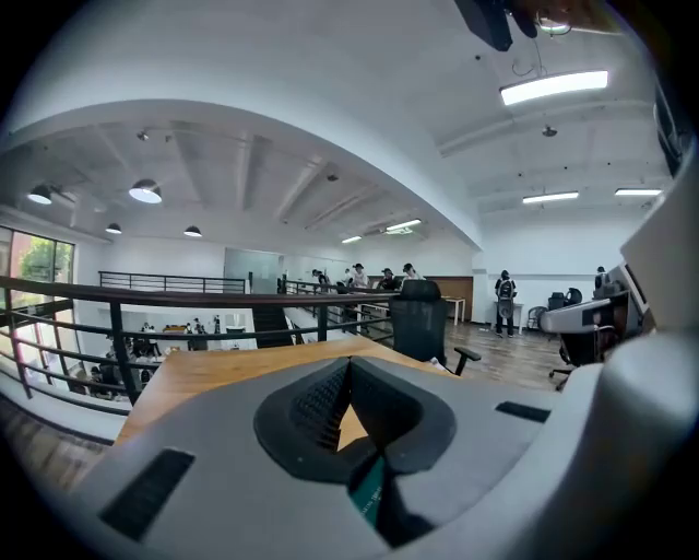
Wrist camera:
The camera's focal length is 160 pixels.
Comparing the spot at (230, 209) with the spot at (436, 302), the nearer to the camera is the spot at (436, 302).
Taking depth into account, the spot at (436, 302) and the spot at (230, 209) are 21.8 feet apart.
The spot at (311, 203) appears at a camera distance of 16.3 feet.
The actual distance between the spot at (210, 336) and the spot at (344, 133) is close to 5.8 feet.
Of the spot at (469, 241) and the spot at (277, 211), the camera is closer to the spot at (469, 241).
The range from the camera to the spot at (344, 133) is 3.8 feet.
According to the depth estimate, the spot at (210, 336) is 2.4 feet from the camera.
